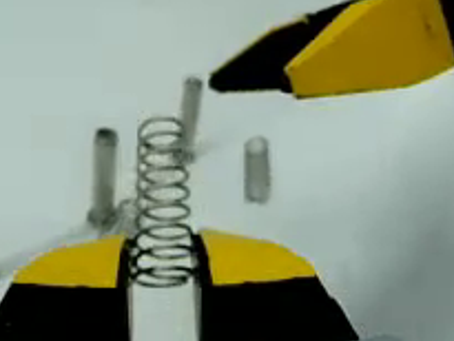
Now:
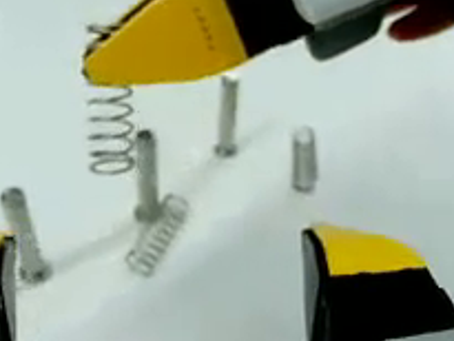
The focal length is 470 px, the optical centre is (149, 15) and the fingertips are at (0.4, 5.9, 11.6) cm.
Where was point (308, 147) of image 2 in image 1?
[261, 157]
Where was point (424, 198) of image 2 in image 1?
[379, 214]
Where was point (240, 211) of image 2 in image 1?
[194, 219]
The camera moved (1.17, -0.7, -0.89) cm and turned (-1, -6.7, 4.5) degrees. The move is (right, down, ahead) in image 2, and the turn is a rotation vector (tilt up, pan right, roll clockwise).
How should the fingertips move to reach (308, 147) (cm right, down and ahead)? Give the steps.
Same point in image 1: (261, 157)
Lens distortion: too large to triangulate
Depth ≈ 28.8 cm
Right of the camera ≈ 10.5 cm
Down from the camera ≈ 8.7 cm
From the fingertips = (right, down, depth) - fingertips = (10.5, 8.7, 28.8) - (0.4, 5.9, 11.6) = (10.1, 2.8, 17.2) cm
Would closing now pinch that exact spot? no
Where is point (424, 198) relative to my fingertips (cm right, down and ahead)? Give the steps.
Same point in image 1: (379, 214)
Lens distortion: too large to triangulate
Depth ≈ 24.5 cm
Right of the camera ≈ 17.5 cm
Down from the camera ≈ 11.6 cm
From the fingertips = (right, down, depth) - fingertips = (17.5, 11.6, 24.5) - (0.4, 5.9, 11.6) = (17.1, 5.7, 12.9) cm
Would closing now pinch that exact spot? no
